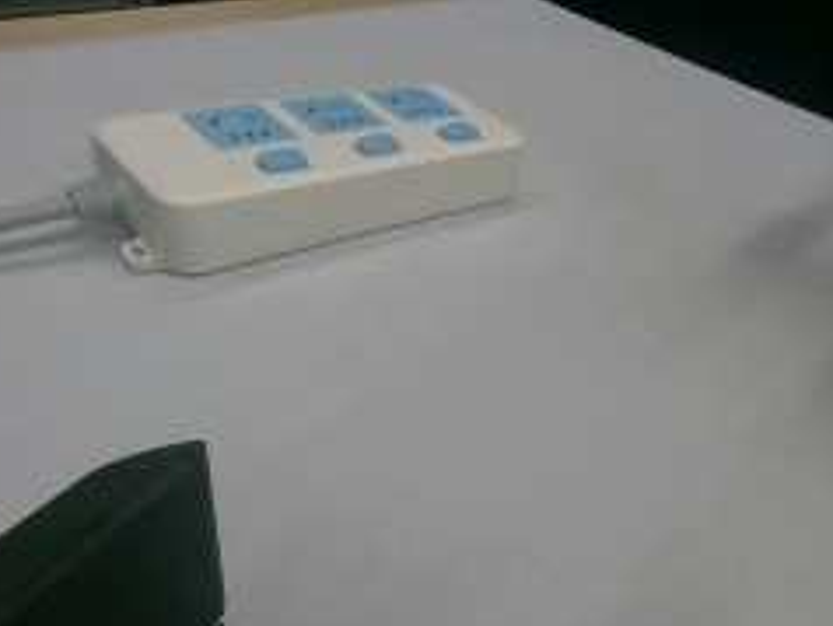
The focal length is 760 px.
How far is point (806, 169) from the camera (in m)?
0.457
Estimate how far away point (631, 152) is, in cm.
42.3
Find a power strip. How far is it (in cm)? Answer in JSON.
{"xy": [267, 180], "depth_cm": 26.7}
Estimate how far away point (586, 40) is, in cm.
55.3
